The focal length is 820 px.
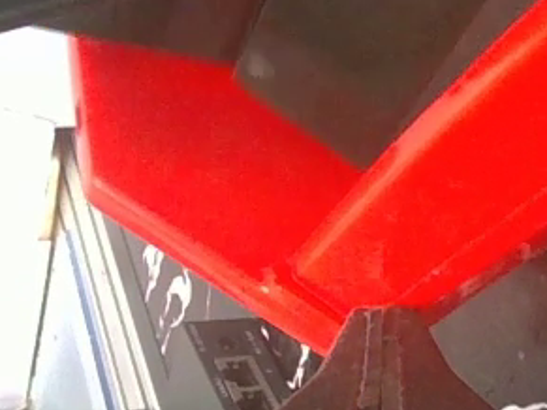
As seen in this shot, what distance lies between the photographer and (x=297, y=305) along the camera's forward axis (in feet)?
0.528

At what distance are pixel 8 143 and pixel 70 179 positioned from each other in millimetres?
44

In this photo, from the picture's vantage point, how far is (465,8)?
0.465ft

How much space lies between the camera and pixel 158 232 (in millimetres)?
163

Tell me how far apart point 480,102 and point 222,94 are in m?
0.080

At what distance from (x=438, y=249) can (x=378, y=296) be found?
0.88 inches

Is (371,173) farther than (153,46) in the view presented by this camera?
No

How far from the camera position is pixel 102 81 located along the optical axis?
6.72 inches

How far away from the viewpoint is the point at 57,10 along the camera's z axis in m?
0.133

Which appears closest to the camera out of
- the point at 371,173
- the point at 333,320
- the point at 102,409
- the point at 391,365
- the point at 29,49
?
the point at 391,365

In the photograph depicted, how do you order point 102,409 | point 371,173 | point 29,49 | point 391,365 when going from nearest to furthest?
point 391,365
point 371,173
point 102,409
point 29,49

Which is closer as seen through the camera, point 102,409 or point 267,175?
point 267,175

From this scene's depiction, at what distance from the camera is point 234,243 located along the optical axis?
16.4cm

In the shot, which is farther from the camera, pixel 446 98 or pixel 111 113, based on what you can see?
pixel 111 113

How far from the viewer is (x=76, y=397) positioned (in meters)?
0.543

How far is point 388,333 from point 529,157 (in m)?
0.037

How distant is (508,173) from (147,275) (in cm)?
31.1

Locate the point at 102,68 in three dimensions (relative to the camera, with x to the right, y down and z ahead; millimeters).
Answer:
(-34, -27, 172)

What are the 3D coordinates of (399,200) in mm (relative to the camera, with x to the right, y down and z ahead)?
(21, -1, 131)

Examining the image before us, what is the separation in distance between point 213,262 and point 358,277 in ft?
0.097

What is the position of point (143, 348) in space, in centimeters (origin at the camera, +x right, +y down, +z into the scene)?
(-6.2, 7.1, 41.6)

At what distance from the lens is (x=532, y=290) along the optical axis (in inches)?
6.32

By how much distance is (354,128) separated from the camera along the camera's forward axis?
17.2 centimetres
